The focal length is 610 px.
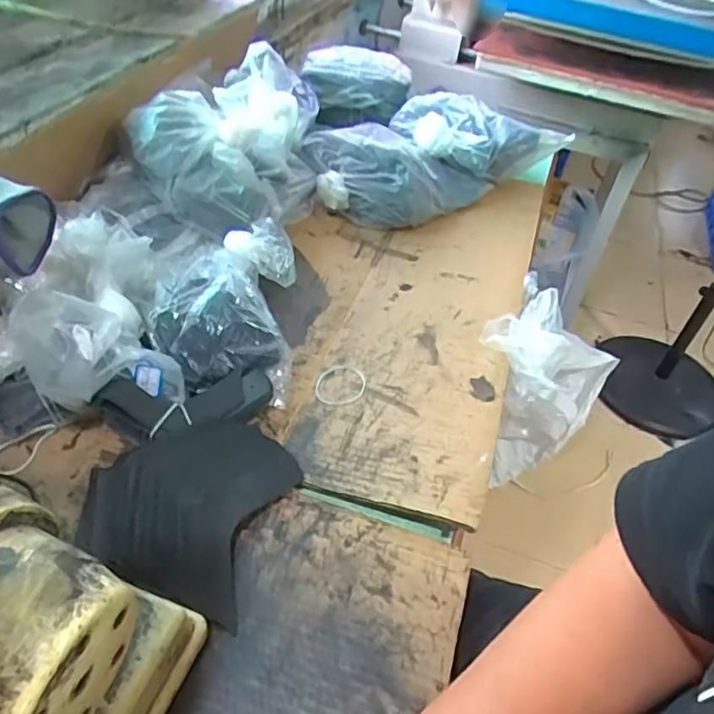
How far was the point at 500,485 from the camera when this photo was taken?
1432mm

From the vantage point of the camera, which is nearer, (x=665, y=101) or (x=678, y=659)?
(x=678, y=659)

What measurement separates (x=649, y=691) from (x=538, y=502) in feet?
3.74

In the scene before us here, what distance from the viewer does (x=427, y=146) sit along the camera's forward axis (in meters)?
0.92

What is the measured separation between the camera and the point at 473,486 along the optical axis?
53.4 cm

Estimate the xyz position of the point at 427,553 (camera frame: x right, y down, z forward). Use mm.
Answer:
(60, 166, 516)

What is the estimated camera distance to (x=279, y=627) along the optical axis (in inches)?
17.95

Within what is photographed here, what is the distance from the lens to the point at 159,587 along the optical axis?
18.29 inches

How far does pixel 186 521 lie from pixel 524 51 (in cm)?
118.0

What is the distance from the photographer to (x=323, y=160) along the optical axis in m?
0.86

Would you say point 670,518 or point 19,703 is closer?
point 19,703

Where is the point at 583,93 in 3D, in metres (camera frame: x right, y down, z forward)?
(0.475, -0.553, 1.276)

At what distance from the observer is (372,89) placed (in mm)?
1027

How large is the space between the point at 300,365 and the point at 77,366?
22.5cm

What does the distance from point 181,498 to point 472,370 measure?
0.33m

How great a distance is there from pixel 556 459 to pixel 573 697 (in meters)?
1.18

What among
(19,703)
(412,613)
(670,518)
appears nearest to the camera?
(19,703)

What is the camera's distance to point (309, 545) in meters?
0.51

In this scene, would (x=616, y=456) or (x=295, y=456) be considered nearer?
(x=295, y=456)

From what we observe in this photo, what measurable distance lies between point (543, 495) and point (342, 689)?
1102mm

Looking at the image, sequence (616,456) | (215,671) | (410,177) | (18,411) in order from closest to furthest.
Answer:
(215,671)
(18,411)
(410,177)
(616,456)

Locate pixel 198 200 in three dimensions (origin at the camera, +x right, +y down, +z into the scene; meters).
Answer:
(-0.183, -0.181, 0.702)

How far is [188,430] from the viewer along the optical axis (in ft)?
1.77
